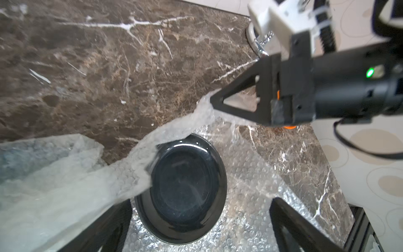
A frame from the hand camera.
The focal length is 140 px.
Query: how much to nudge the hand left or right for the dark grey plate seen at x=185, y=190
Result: 0.9 in left
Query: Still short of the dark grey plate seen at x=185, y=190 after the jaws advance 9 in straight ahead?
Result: no
